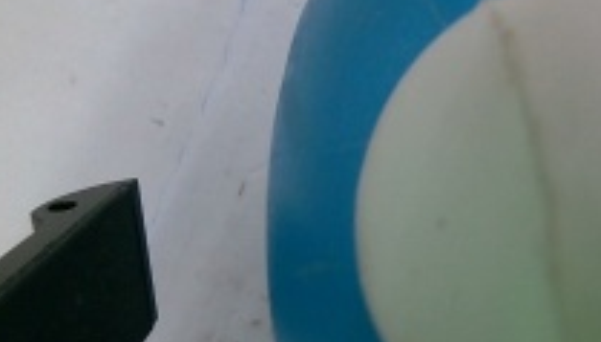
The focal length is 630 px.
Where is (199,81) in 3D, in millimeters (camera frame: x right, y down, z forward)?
(-36, -32, 237)

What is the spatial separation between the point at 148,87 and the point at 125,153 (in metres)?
0.025

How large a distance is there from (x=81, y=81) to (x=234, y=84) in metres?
0.055

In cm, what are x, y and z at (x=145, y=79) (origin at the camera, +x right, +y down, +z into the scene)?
(-5.5, -3.3, 23.9)

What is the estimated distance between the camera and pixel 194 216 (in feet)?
0.753

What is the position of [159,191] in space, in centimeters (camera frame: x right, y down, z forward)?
(-4.9, 0.7, 23.2)

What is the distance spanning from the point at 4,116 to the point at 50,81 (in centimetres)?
2.0

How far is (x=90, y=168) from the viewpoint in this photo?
0.773ft

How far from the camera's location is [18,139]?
0.786 feet

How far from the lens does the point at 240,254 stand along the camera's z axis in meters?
0.226

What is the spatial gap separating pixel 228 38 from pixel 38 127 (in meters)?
0.075

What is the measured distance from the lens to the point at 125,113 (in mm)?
238

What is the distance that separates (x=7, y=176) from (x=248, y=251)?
0.090 meters

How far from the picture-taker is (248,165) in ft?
0.756

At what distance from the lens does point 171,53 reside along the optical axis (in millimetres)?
239

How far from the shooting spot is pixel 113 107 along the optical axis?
23.8cm

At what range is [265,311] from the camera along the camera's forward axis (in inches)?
8.74
